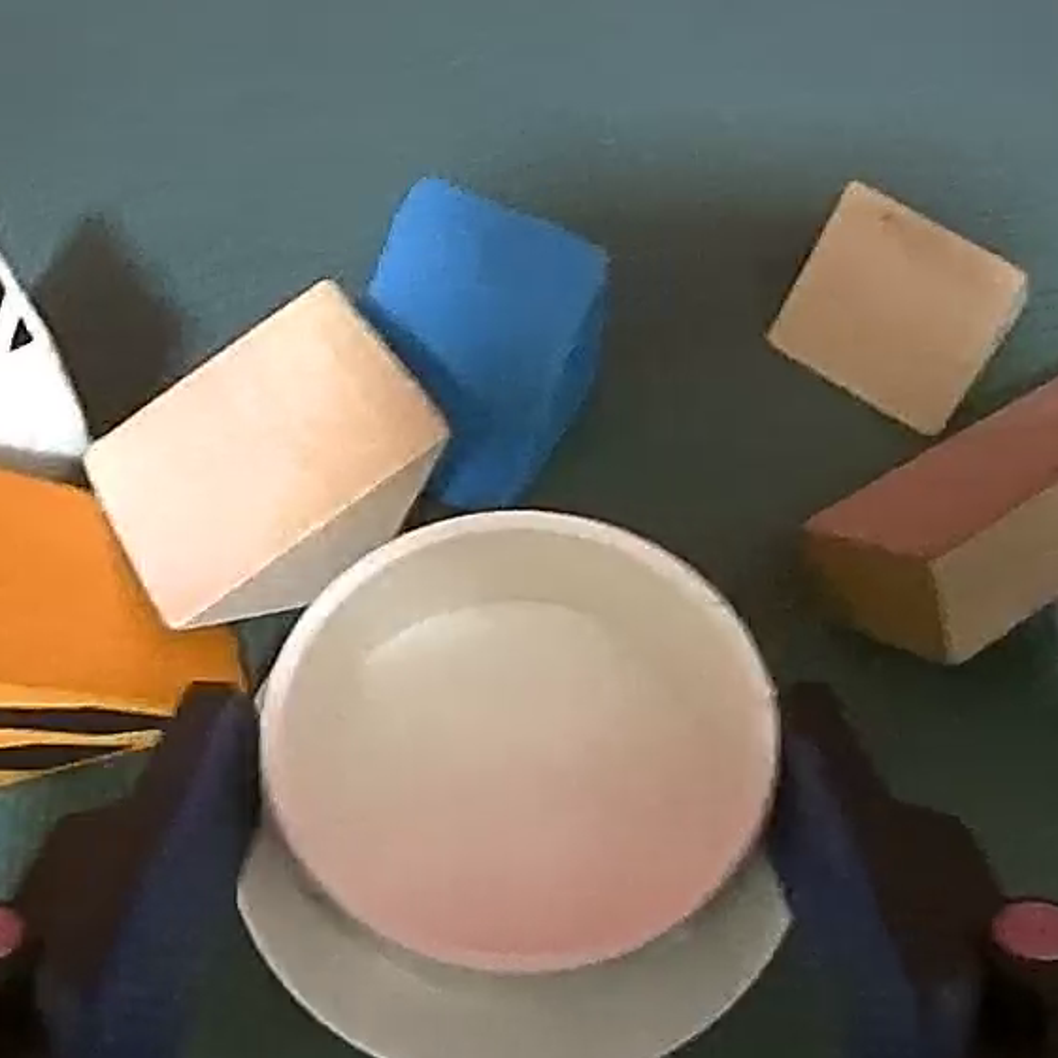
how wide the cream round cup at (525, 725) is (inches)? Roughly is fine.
around 2in

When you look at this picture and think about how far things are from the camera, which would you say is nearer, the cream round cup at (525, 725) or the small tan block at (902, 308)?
the cream round cup

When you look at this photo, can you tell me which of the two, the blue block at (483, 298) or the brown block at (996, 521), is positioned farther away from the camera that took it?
the blue block

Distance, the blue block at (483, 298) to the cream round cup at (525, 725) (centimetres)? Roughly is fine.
around 6cm

